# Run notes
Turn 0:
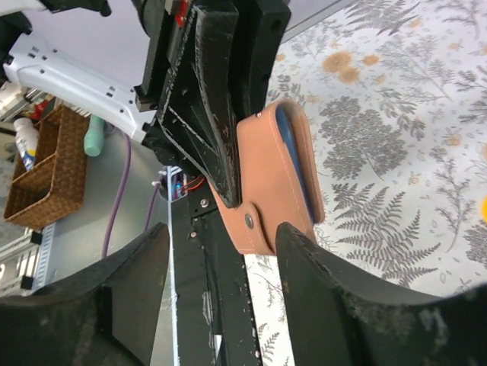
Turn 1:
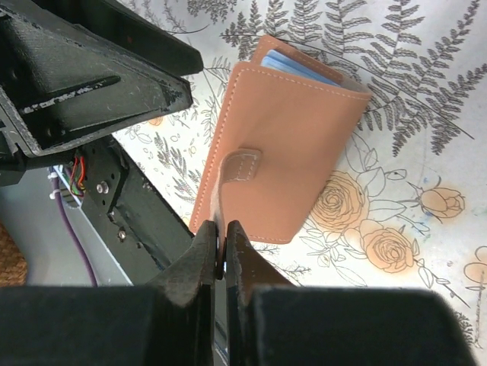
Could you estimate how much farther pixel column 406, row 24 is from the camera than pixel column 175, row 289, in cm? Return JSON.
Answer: {"value_cm": 9.5}
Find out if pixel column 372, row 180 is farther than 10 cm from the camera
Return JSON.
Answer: {"value": true}
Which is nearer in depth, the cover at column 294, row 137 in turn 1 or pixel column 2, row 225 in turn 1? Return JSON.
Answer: {"value": "cover at column 294, row 137 in turn 1"}
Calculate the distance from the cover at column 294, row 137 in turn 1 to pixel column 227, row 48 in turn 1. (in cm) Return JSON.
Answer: {"value_cm": 10.0}
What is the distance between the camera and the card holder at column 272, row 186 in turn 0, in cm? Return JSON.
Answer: {"value_cm": 19.1}
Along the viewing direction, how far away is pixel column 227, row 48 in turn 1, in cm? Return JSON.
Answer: {"value_cm": 23.1}
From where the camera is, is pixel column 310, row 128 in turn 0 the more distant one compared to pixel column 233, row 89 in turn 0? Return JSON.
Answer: {"value": true}
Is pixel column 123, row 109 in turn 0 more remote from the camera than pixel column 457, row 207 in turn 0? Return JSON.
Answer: {"value": true}
